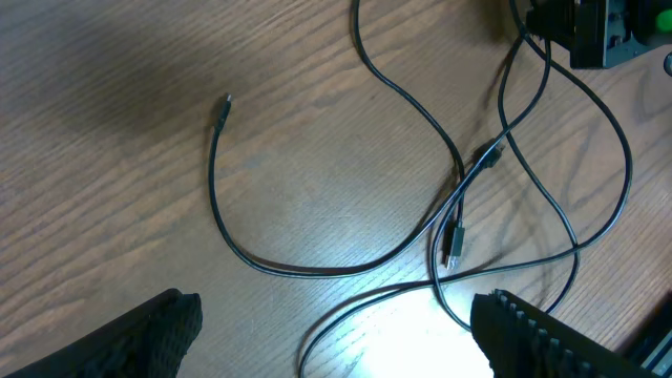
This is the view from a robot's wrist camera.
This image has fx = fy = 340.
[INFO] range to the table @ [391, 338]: 30.9 cm
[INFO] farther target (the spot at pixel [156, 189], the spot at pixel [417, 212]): The spot at pixel [417, 212]
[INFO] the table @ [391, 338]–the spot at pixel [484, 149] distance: 20.0 cm
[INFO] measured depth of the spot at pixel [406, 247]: 31.4 cm
